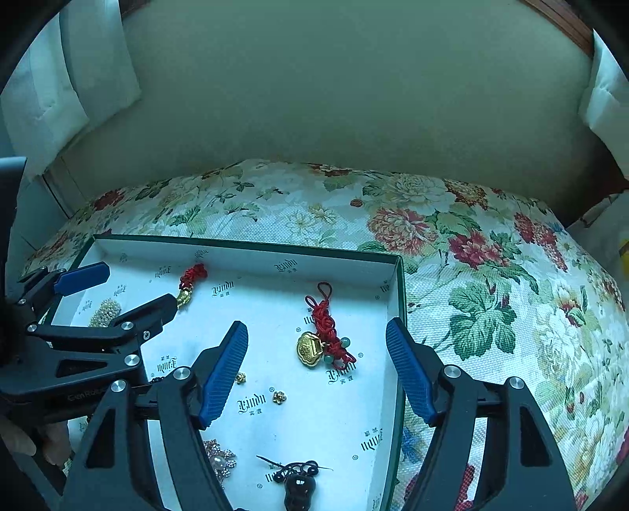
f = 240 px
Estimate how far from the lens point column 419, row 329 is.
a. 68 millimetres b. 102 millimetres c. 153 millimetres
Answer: c.
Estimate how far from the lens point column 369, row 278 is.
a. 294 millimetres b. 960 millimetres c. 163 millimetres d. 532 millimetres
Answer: c.
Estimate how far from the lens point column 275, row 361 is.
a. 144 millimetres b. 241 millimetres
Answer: a.
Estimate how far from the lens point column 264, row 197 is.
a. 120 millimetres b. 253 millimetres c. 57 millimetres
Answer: b.
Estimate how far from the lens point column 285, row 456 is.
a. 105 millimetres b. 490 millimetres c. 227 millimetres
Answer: a.
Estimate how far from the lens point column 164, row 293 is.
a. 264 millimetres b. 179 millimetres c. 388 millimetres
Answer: b.
